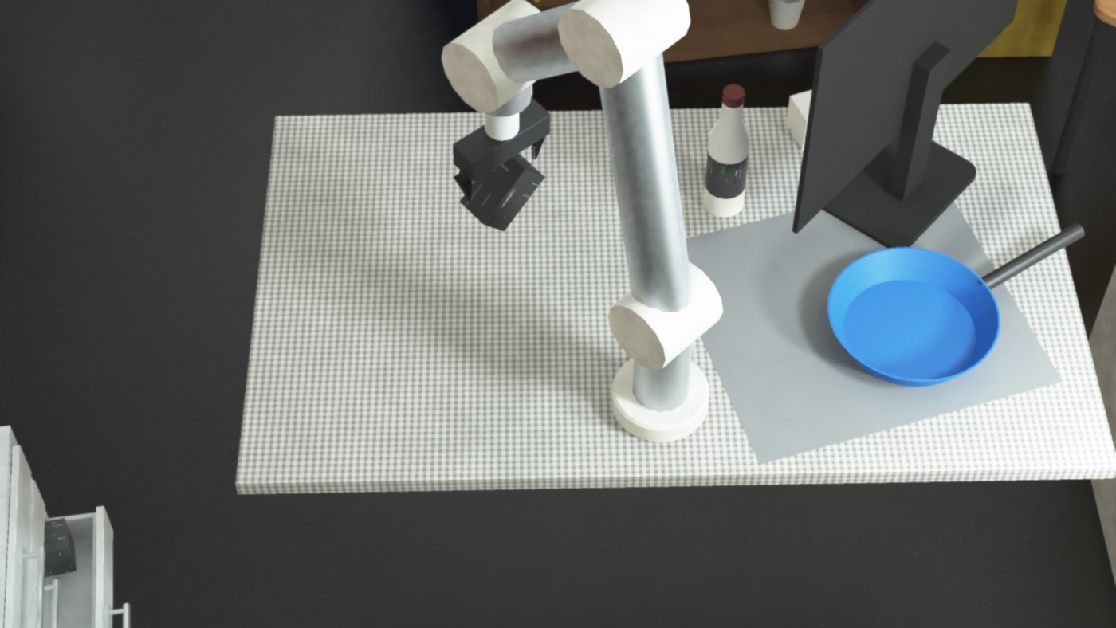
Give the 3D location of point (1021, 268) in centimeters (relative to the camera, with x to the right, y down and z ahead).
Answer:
(65.8, -6.4, 262.4)

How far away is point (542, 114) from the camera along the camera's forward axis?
242.7 centimetres

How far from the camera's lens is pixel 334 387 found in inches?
100.93

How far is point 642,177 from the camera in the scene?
7.145 ft

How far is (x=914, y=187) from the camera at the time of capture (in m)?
2.766

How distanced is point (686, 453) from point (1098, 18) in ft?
5.111

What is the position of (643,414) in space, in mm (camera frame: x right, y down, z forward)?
(115, 136, 2489)

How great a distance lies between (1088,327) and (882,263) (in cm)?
112.9

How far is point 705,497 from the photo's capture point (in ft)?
11.106

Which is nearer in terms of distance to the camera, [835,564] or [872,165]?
[872,165]

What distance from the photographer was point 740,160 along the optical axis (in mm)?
2665

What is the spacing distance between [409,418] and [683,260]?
0.478 m

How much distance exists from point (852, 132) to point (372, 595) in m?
1.284

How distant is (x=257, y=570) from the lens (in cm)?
329.7

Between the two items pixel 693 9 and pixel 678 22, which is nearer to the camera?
pixel 678 22

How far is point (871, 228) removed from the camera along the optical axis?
272.5 cm

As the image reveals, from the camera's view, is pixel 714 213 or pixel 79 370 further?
pixel 79 370
